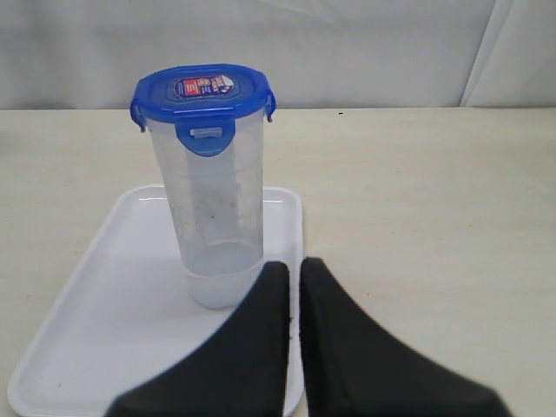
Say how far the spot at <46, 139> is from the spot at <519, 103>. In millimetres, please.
725 mm
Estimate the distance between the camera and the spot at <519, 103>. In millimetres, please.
698 mm
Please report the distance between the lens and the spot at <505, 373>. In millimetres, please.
306 mm
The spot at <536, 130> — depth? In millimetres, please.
634 mm
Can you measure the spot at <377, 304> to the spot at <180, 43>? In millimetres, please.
486 mm
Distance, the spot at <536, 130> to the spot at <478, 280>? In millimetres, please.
365 mm
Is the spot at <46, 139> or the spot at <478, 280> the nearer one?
the spot at <478, 280>
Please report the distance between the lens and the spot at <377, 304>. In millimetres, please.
358 mm
